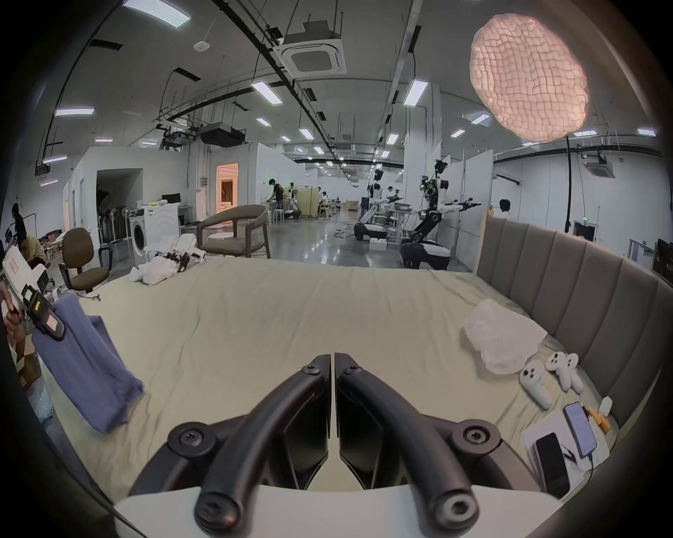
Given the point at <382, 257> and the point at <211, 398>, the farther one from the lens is the point at <382, 257>.
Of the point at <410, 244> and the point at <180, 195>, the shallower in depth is the point at <410, 244>.
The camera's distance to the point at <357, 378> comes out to 7 cm.
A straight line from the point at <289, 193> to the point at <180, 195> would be 429 cm long.
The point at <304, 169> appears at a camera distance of 707 cm.
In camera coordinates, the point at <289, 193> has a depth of 688 cm.
